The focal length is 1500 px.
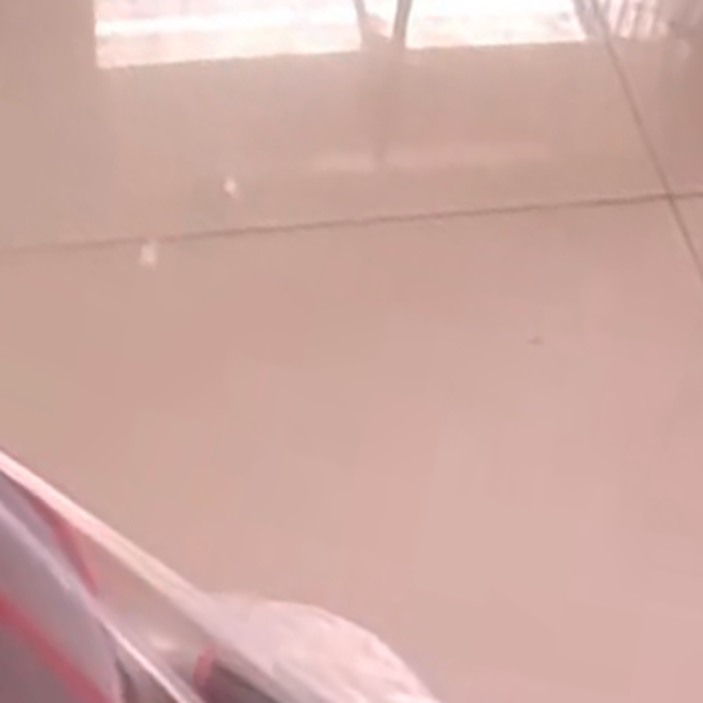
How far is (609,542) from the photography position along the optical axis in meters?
1.56

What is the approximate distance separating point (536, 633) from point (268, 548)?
0.31 meters

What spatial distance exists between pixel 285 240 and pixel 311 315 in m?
0.09

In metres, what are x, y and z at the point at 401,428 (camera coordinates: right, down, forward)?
(0.054, 0.083, 1.634)

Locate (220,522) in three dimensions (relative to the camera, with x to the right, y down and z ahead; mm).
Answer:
(-145, 189, 1649)

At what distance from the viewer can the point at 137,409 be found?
1624mm

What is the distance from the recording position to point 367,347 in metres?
1.61

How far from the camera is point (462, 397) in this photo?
1599 millimetres

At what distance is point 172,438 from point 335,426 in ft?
0.59

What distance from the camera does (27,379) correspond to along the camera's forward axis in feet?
5.24

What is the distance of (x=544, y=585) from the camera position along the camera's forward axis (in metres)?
1.56

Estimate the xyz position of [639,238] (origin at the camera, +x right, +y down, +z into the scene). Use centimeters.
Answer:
(30.8, -12.1, 161.7)

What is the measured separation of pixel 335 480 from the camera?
1.65 metres

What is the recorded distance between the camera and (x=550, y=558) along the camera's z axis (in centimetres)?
156.8

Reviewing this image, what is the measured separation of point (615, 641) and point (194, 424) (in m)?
0.50

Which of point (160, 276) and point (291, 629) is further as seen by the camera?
point (160, 276)

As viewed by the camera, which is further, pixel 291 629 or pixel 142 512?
pixel 142 512

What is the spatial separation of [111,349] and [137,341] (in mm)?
30

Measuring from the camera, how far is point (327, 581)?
164.9 centimetres

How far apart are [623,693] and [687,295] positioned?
421 millimetres
